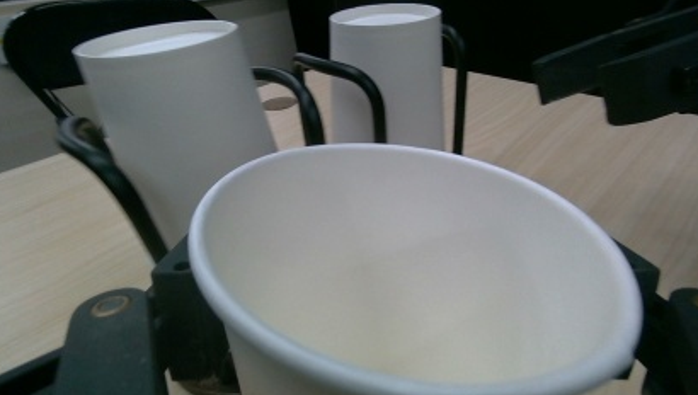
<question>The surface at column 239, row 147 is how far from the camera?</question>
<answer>It's 0.137 m away.</answer>
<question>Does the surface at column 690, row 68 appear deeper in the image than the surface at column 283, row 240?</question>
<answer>yes</answer>
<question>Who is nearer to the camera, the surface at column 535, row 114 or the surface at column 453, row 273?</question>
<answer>The surface at column 453, row 273 is nearer the lens.</answer>
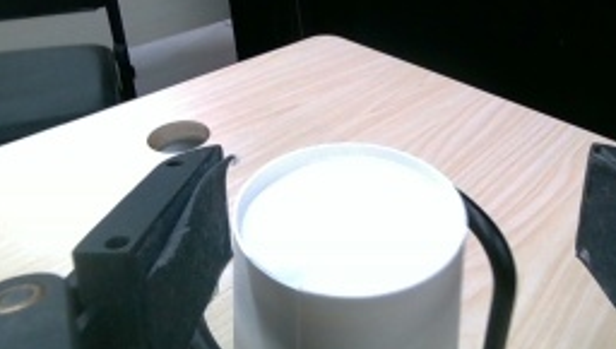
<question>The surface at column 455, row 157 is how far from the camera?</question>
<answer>It's 0.399 m away.</answer>
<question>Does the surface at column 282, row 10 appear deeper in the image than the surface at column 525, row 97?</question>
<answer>yes</answer>
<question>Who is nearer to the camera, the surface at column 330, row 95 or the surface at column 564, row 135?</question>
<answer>The surface at column 564, row 135 is nearer the lens.</answer>
